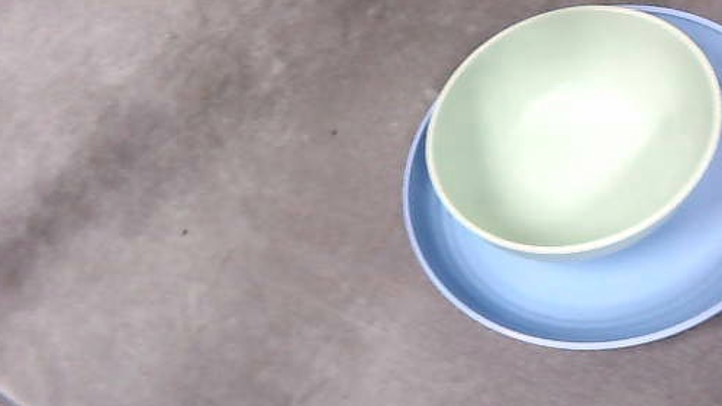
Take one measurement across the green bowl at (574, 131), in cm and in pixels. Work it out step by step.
Actual size ≈ 13.9 cm
Edge pixels: (429, 131), (719, 131)
Size in the image = 719 − 429 = 290 px
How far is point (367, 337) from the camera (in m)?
0.377
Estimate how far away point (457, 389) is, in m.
0.349
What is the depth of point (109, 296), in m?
0.450
